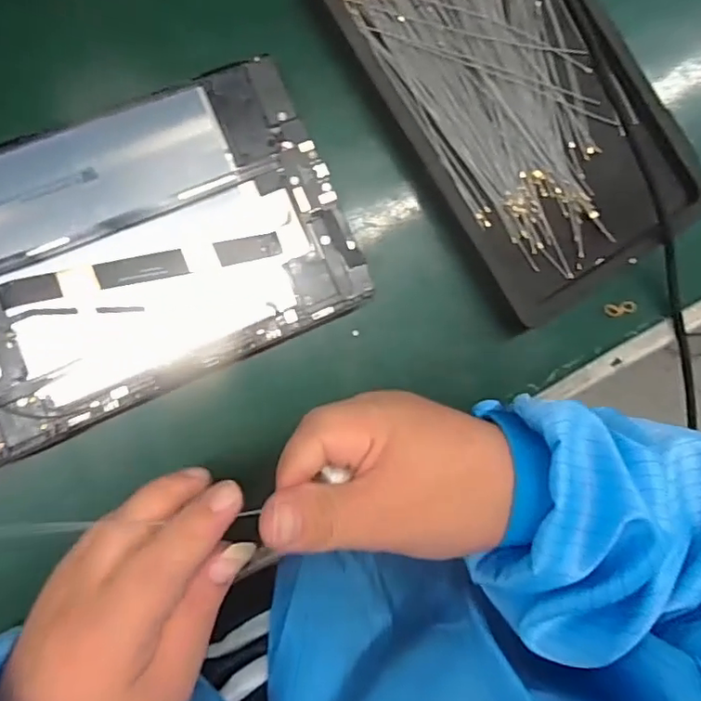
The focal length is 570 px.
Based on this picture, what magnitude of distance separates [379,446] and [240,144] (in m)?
0.181

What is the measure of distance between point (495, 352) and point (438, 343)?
0.123 feet

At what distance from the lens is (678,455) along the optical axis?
24.4 centimetres

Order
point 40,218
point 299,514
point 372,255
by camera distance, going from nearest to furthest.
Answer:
point 299,514 → point 40,218 → point 372,255

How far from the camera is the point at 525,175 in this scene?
340 mm

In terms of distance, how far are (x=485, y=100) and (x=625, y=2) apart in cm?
13.0

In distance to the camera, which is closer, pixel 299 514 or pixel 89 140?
pixel 299 514

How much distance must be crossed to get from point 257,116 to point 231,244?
0.073m

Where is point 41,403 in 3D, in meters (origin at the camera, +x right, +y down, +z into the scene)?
(-0.155, 0.026, 0.281)

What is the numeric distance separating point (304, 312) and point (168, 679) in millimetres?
169

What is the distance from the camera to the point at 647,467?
0.235 metres

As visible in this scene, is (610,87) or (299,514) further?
(610,87)

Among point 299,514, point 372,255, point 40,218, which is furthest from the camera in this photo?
point 372,255

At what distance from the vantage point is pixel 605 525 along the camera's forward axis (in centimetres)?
22.3

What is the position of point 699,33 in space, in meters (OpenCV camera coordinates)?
(0.230, -0.209, 0.362)

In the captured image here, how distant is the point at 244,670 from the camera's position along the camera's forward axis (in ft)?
0.929

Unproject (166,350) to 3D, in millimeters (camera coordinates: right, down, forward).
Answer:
(-96, -1, 293)

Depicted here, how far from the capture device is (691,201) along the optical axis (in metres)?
0.353

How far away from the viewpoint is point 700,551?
9.35 inches

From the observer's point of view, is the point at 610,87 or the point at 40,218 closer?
the point at 40,218

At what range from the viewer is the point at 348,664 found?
0.912 ft

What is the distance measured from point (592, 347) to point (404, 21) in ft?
0.764

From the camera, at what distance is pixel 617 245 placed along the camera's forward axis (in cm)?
34.8
